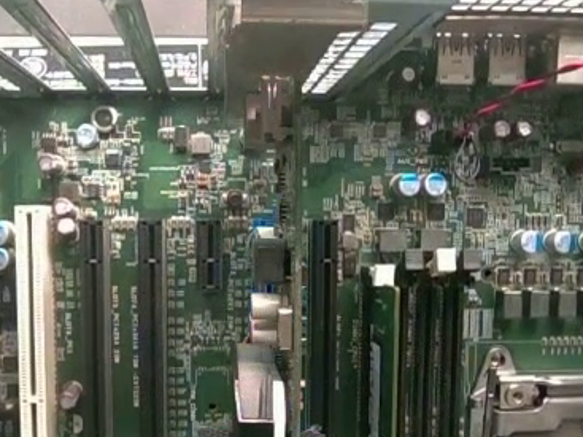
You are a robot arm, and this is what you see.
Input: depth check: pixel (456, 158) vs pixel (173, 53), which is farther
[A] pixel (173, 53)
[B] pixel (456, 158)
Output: [B]
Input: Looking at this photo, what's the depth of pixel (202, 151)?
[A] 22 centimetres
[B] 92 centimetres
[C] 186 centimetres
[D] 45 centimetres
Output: [A]
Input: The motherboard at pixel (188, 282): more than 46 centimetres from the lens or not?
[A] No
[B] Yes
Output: [A]
